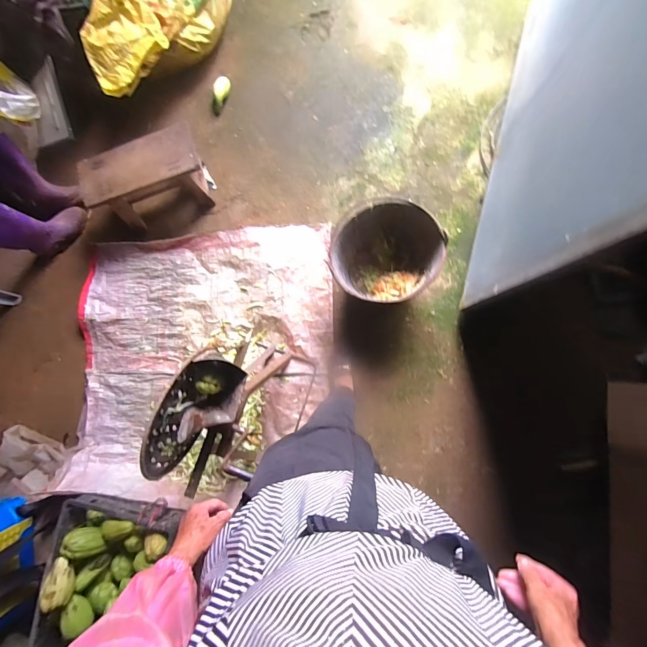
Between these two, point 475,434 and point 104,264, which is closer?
point 475,434

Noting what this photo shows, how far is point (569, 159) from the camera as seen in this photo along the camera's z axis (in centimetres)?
67.5

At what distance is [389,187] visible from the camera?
1.322 m

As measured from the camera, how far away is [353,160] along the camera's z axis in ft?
4.422

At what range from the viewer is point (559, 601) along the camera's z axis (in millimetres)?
462

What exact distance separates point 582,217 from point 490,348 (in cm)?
99.6

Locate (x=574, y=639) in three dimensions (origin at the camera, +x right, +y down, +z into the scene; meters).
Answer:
(0.293, 0.369, 0.415)

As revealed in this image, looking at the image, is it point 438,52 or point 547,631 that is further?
point 438,52

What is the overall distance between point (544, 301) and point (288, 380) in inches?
38.19

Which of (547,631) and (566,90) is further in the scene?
(566,90)

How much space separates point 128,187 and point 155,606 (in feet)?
3.868

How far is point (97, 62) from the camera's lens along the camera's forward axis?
44.62 inches

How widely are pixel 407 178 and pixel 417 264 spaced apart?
1.097ft

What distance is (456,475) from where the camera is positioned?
1202 millimetres

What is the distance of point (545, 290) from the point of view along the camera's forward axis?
4.183 ft

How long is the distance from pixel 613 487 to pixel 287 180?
147.9 centimetres

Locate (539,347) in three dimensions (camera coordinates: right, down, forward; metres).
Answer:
(0.816, 0.091, 1.342)

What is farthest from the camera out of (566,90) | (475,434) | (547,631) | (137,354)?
(137,354)

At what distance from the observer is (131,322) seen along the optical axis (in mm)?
1342

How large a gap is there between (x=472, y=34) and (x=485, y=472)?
1.598m

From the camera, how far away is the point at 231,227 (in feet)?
4.434

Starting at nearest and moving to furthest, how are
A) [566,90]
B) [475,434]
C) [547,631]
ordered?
[547,631] < [566,90] < [475,434]

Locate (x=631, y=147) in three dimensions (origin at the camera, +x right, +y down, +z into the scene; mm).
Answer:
(432, -247, 499)
